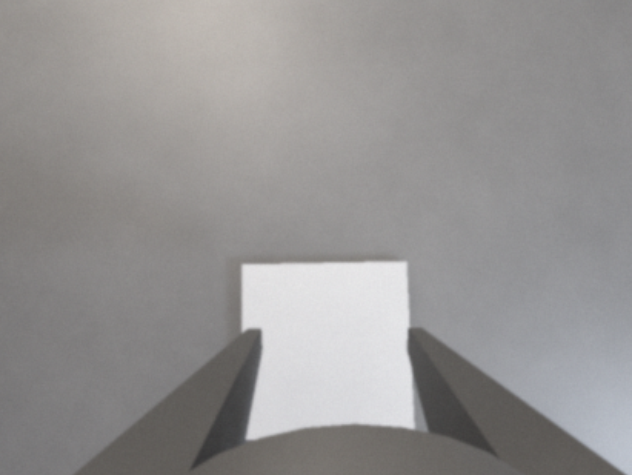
Q: At what distance from the camera does the tile seen at (329, 345) appear?
[A] 20 cm [B] 31 cm
A: A
Q: At what distance from the camera does the spot at (566, 417) appear?
[A] 12 cm [B] 20 cm
A: B
Q: At what distance from the camera does the spot at (62, 192) appear?
[A] 10 cm [B] 2 cm [C] 5 cm [D] 21 cm
A: D
Q: At what distance from the camera does the spot at (354, 117) appear?
[A] 44 cm [B] 87 cm [C] 172 cm [D] 22 cm
A: D
